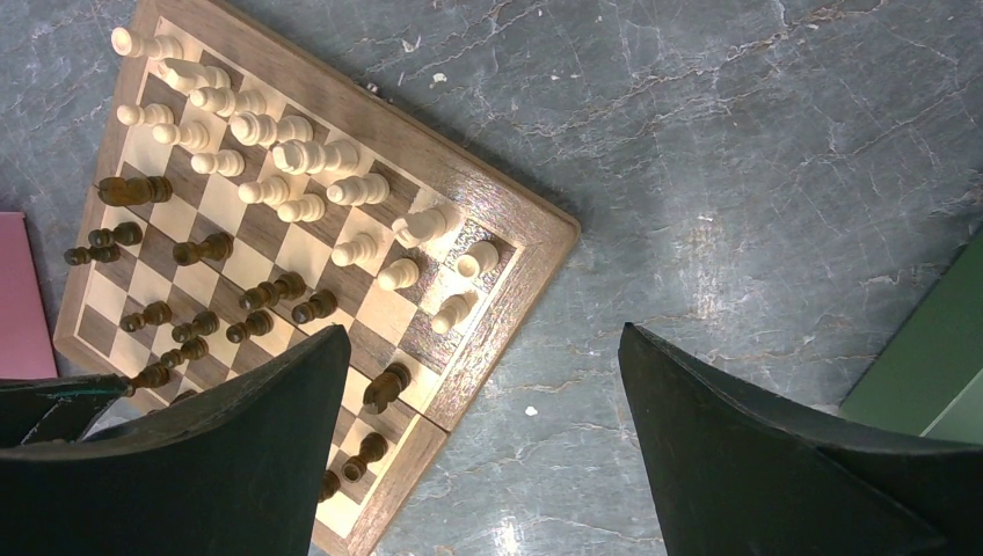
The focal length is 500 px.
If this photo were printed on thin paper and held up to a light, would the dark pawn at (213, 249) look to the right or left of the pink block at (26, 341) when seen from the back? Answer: Left
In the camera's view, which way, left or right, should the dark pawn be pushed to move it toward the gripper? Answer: Right
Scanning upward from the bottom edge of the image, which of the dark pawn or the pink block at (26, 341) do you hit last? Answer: The dark pawn
